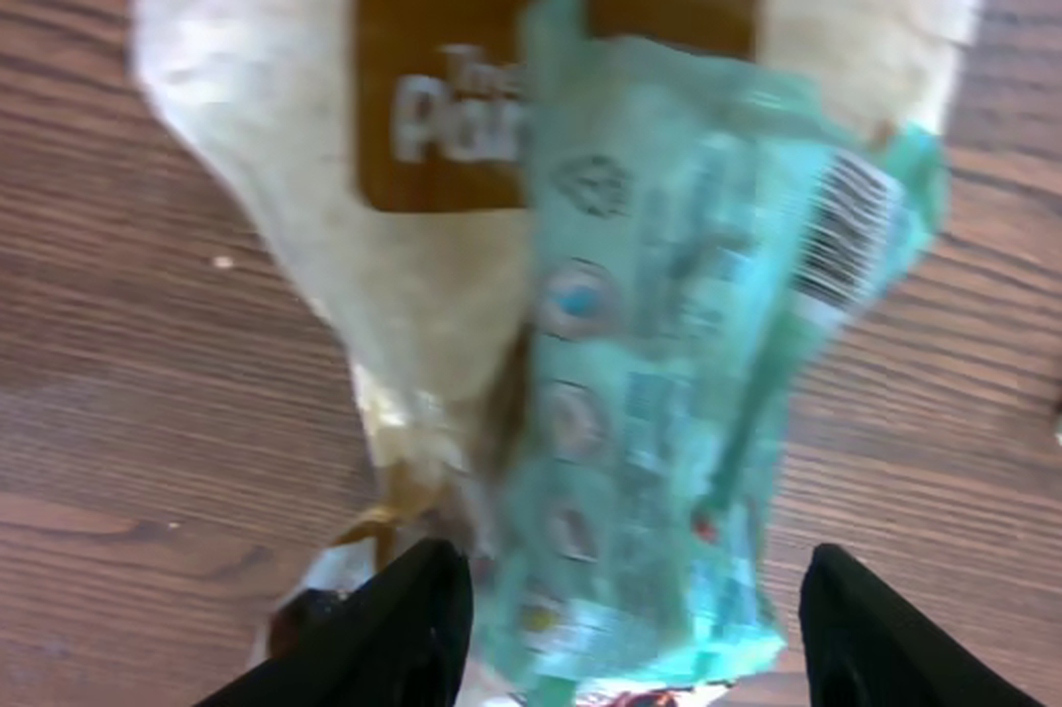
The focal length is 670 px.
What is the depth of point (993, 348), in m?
0.16
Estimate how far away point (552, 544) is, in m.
0.12
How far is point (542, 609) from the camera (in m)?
0.12
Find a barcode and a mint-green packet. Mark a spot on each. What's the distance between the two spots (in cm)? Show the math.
Barcode: at (858, 193), depth: about 10.7 cm
Mint-green packet: at (728, 229), depth: about 10.3 cm
Difference in the image plane: about 2.3 cm
Depth difference = 10.7 - 10.3 = 0.4 cm
Distance = sqrt(difference in the image plane^2 + depth difference^2) = sqrt(2.3^2 + 0.4^2) = 2.3 cm
